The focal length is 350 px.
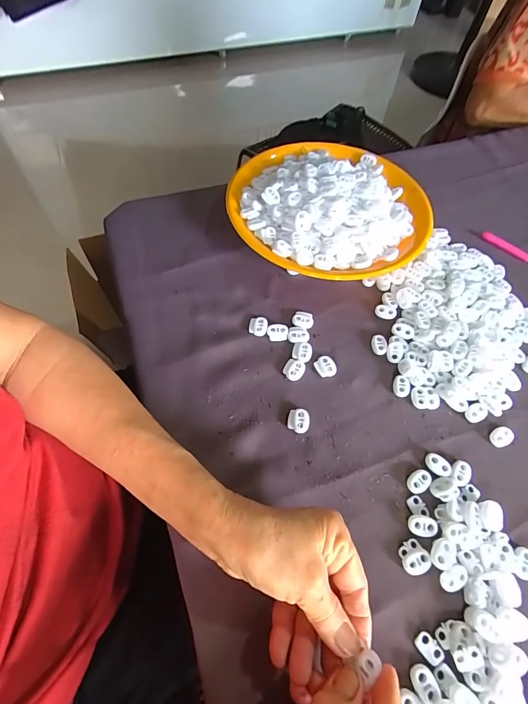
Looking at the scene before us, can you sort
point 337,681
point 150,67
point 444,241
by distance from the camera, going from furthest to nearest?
point 150,67 → point 444,241 → point 337,681

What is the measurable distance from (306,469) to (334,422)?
0.165ft

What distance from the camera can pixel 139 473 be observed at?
0.772 feet

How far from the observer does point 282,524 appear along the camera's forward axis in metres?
0.21

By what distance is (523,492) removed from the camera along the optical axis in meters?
0.30

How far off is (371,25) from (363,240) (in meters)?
2.54

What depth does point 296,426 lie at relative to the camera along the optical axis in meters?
0.31

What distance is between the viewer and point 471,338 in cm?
35.7

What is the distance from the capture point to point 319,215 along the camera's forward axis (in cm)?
38.6

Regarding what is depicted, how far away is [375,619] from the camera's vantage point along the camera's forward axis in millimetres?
248

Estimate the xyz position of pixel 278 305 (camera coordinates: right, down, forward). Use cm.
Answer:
(1.6, -5.0, 38.2)

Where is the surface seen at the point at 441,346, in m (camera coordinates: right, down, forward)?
(0.182, -0.006, 0.358)

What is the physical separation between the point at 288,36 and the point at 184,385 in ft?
8.53

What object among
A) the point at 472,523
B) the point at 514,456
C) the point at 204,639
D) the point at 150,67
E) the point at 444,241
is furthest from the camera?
the point at 150,67

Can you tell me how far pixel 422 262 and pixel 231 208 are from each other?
234 mm

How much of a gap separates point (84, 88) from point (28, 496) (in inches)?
86.79

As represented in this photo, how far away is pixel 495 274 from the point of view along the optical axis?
1.379 ft

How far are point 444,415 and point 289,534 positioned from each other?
7.90 inches

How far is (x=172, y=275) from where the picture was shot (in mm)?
396

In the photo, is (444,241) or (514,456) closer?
(514,456)

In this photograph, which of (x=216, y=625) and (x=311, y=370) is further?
(x=311, y=370)

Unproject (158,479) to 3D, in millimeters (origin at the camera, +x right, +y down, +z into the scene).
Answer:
(-69, 84, 229)

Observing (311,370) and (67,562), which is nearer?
(67,562)
